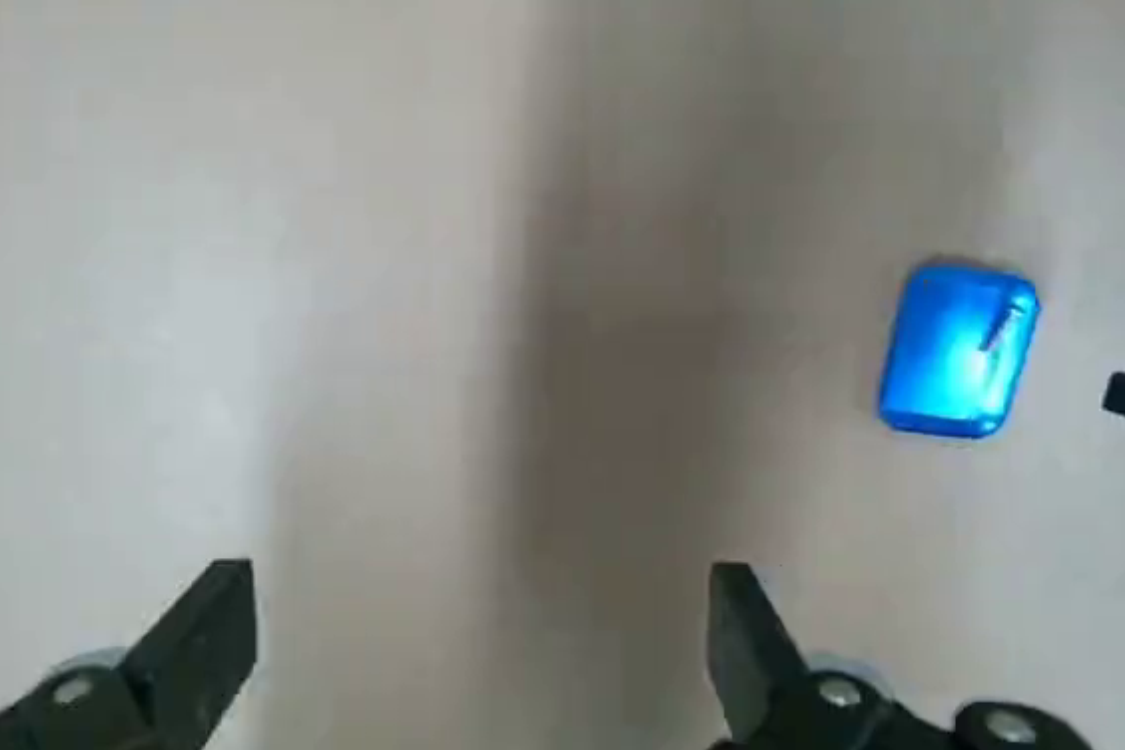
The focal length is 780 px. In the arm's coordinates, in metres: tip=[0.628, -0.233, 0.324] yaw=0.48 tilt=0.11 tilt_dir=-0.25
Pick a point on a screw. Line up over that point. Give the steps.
Screw: at (1006, 725)
Where the gripper would land: (478, 298)
Offset right in the image ~ 0.060 m
Offset up in the image ~ 0.016 m, ignoring height (the point only appears below the landing spot because of the viewpoint)
Image right, in the arm's axes = (cos(yaw), sin(yaw)) = (cos(0.48), sin(0.48)) = (0.887, 0.462)
Image up, in the arm's axes = (-sin(yaw), cos(yaw)) = (-0.462, 0.887)
Move = offset right * image right + offset up * image up = 0.060 * (0.887, 0.462) + 0.016 * (-0.462, 0.887) = (0.046, 0.042) m
New position = tip + move = (0.628, -0.233) + (0.046, 0.042) = (0.674, -0.191) m
Length of the move = sqrt(0.046**2 + 0.042**2) = 0.062 m
Already lined up (within 0.02 m)? 0.062 >= 0.02, so no
